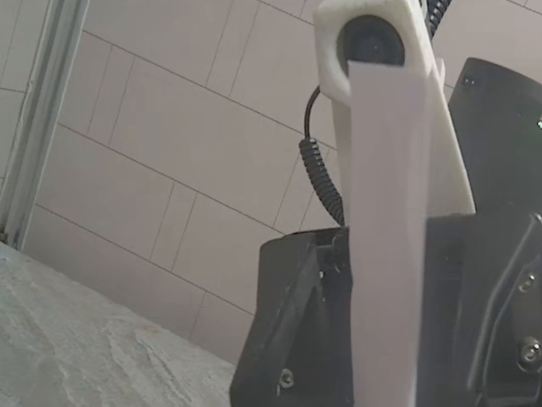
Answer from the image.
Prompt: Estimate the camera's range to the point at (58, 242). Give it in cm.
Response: Roughly 92.5 centimetres

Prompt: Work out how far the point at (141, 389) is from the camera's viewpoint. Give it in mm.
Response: Roughly 647 millimetres

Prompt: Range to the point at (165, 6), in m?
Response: Roughly 0.829 metres

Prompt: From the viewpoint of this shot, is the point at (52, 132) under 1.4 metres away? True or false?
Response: True

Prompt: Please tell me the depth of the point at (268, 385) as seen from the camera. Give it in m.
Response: Roughly 0.148 metres

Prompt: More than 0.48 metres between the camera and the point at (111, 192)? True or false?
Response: True

